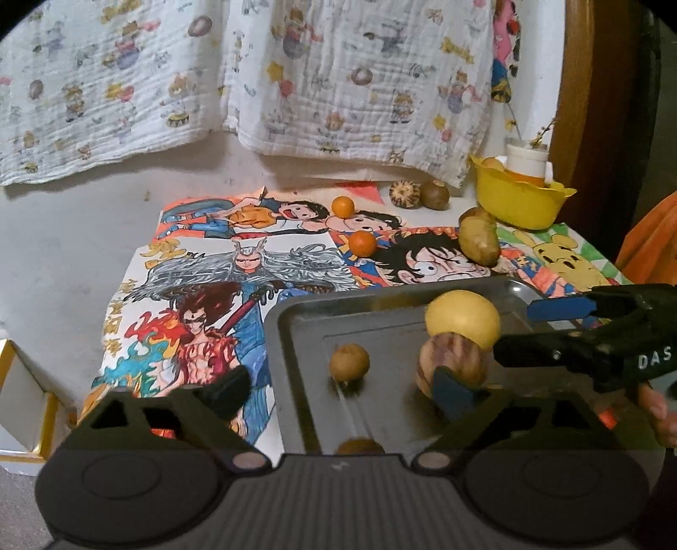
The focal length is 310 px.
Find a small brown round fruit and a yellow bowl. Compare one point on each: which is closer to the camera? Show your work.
Small brown round fruit: at (349, 363), depth ~ 21.0 cm
Yellow bowl: at (523, 205), depth ~ 46.1 cm
Comparison: 21.0 < 46.1
Closer to the camera: small brown round fruit
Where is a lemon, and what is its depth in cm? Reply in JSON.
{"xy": [461, 312], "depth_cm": 22.1}
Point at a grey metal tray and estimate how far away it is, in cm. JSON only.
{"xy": [386, 409], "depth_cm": 20.2}
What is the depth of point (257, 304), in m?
0.271
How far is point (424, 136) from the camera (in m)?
0.492
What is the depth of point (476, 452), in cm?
6.0
